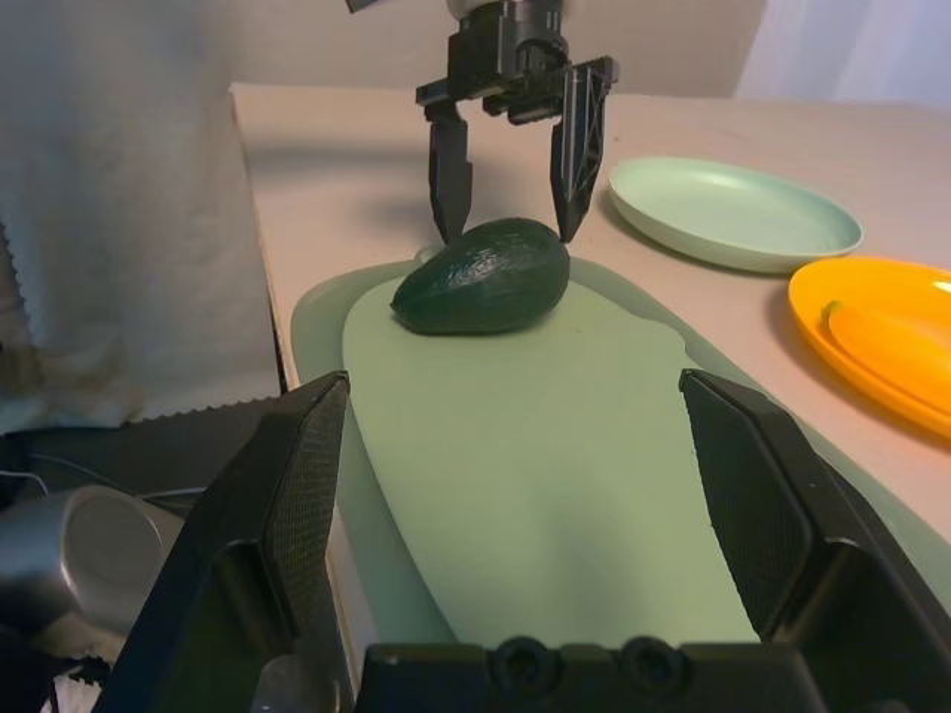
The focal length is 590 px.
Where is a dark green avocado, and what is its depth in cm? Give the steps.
Position in the image: (494, 281)
Edges: (422, 332), (558, 236)
Apparent size = √((558 - 422)² + (332 - 236)²) = 166 px
True size ≈ 8.6 cm
Distance = focal length × true size / apparent size = 590 × 8.6 / 166 = 30.6 cm
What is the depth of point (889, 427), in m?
0.286
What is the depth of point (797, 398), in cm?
29.7
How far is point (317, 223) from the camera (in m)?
0.396
